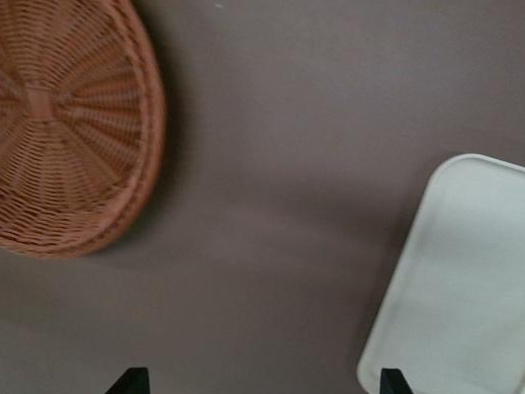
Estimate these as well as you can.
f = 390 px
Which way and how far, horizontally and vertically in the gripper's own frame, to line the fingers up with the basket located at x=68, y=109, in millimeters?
left 209, up 148
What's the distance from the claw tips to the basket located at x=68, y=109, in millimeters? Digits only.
353
